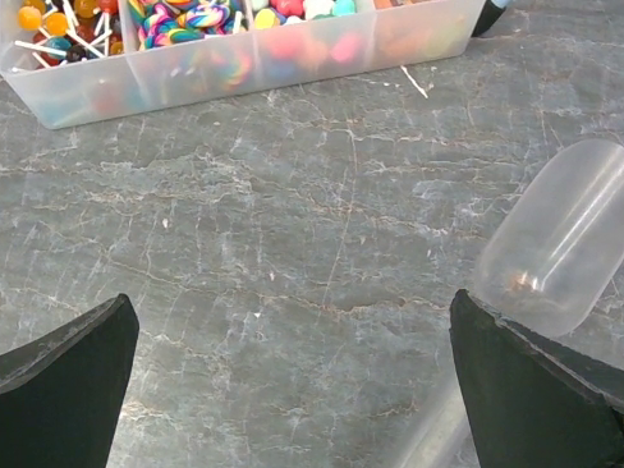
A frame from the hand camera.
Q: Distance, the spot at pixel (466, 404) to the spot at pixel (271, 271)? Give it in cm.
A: around 19.8 centimetres
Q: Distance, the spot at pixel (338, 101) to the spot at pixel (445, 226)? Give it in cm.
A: around 10.8 centimetres
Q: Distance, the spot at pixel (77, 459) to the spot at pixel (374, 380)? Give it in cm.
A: around 21.2 centimetres
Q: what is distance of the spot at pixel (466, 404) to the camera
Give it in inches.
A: around 5.3 inches
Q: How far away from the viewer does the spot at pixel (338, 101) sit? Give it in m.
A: around 0.365 metres
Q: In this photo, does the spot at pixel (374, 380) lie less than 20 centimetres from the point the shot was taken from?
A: no
